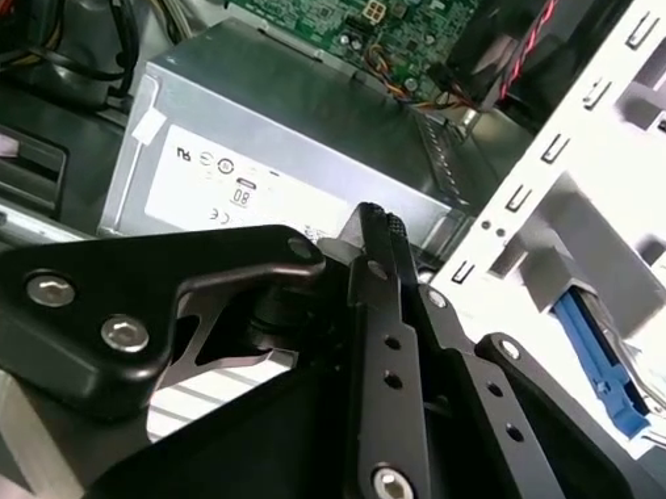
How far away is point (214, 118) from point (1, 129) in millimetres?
88

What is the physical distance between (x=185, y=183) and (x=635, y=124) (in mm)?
290

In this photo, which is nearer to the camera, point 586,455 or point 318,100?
point 586,455

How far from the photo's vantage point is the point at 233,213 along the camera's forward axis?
0.725 ft

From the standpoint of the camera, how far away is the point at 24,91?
1.117ft

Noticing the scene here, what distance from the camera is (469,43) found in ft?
0.836

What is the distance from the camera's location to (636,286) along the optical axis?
0.276 meters

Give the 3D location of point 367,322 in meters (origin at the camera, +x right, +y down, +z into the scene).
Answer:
(0.006, 0.013, 0.095)

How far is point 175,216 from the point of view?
22.3 cm

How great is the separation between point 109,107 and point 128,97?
1.5 centimetres

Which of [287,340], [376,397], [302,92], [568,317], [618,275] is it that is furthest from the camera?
[568,317]

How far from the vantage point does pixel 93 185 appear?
28.2 centimetres

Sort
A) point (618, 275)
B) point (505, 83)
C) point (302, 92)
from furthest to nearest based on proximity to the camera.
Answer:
point (618, 275) > point (302, 92) > point (505, 83)

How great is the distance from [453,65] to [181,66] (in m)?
0.131

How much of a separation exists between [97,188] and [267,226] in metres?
0.201

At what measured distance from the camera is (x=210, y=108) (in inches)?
7.85

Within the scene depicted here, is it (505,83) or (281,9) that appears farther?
(281,9)

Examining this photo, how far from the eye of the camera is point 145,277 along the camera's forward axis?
0.281ft

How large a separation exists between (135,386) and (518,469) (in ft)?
0.180

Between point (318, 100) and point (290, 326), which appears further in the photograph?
point (318, 100)

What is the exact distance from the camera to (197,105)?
199mm

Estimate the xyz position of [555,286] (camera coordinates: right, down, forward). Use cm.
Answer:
(16.2, 2.7, 37.6)

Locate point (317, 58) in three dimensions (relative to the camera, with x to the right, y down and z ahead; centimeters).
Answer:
(-1.0, -12.1, 33.3)
